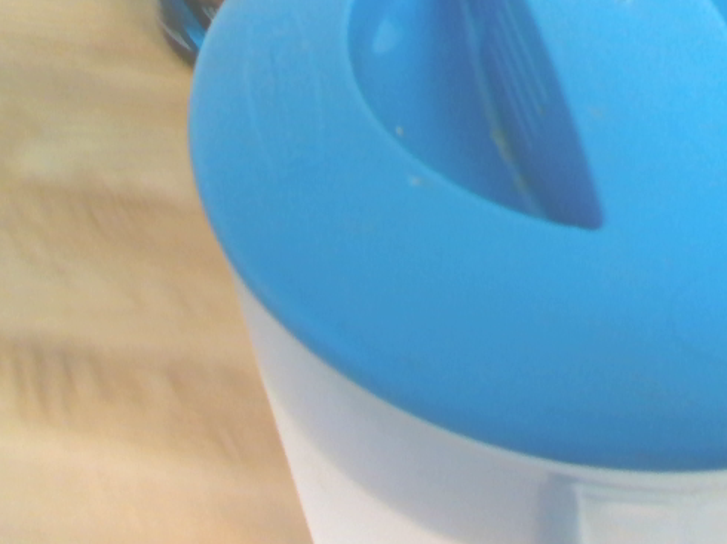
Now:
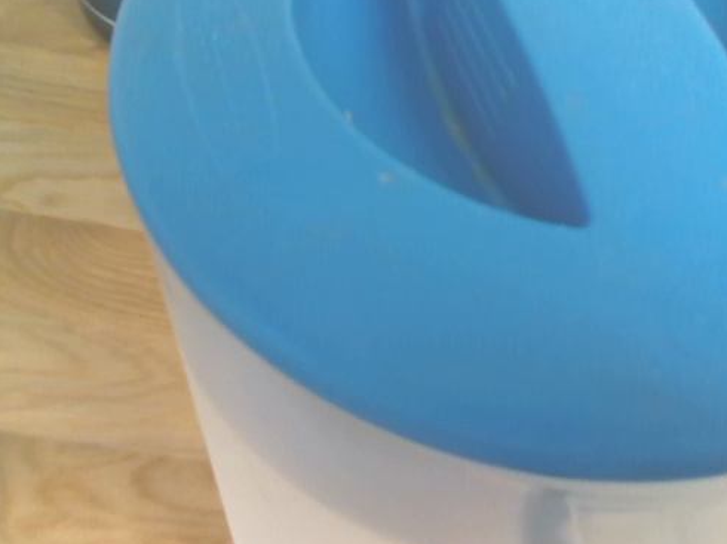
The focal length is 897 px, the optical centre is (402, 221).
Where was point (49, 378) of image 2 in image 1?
[117, 319]
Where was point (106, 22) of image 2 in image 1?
[180, 45]
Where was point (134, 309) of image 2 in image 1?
[187, 269]
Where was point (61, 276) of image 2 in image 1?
[132, 243]
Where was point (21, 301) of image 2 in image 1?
[100, 261]
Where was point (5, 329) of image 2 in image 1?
[86, 282]
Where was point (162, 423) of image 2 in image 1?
[203, 356]
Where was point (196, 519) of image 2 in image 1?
[224, 430]
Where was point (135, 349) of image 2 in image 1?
[186, 299]
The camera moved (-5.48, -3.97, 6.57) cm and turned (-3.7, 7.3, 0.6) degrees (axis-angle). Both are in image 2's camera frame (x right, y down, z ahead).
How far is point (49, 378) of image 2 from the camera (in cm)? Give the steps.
In image 1: (117, 319)
Lens distortion: small
With the camera's turn undone = (117, 319) rotated by (3.7, -7.3, -0.6) degrees = (-12, 268)
Parallax in y = 268 - 378 = -110 px
Pixels from centre = 268 - 221 = 47 px
Depth = (focal length * move down - pixels from centre * move ahead) / parallax = (897 * (-3.97) - 47 * 6.57) / (-110) = (-3561.09 - 308.79) / (-110) = -3869.88 / (-110) = 35.2 cm
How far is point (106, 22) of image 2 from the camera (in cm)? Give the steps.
In image 1: (180, 45)
Lens distortion: small
With the camera's turn undone = (180, 45) rotated by (3.7, -7.3, -0.6) degrees = (47, -22)
Parallax in x = 47 - 106 = -59 px
Pixels from centre = 47 - 402 = -355 px
Depth = (focal length * move right - pixels from centre * move ahead) / parallax = (897 * (-5.48) - (-355) * 6.57) / (-59) = (-4915.56 - (-2332.35)) / (-59) = -2583.21 / (-59) = 43.8 cm
